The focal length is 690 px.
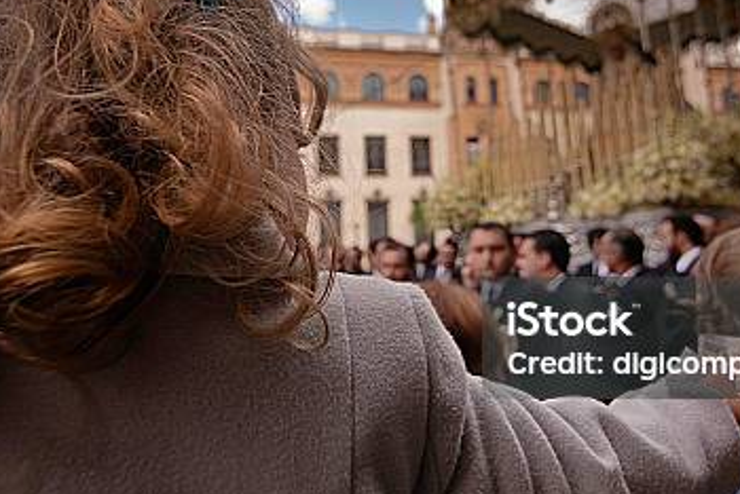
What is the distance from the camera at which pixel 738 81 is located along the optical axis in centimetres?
898

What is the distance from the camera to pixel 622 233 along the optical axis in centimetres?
320

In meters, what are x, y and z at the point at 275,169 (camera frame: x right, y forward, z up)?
(-0.08, 0.61, 0.07)

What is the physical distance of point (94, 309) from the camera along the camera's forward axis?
494 millimetres

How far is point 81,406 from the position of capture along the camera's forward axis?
21.0 inches

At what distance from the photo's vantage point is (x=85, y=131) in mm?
520

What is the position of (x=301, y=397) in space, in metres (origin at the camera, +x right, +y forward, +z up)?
(-0.06, 0.59, -0.13)

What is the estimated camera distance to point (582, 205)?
6.02 meters

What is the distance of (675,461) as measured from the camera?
726mm

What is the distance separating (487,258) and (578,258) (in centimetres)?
187

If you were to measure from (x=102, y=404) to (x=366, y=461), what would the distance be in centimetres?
22

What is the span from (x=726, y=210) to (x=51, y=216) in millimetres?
5416

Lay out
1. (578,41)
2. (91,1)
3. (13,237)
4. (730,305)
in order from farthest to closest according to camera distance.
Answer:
(578,41)
(730,305)
(91,1)
(13,237)

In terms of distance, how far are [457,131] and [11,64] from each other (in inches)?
372

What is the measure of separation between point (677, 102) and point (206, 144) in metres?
7.38

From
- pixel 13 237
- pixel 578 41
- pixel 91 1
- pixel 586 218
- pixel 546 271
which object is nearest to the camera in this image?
pixel 13 237

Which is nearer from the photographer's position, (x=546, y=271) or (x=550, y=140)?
(x=546, y=271)

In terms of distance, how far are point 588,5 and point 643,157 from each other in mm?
3884

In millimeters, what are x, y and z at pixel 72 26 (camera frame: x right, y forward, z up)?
(-246, 558, 184)

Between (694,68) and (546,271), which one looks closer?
(546,271)

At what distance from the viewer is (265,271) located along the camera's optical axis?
0.58 m

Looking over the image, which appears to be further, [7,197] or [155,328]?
[155,328]

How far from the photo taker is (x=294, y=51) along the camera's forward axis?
0.68 meters
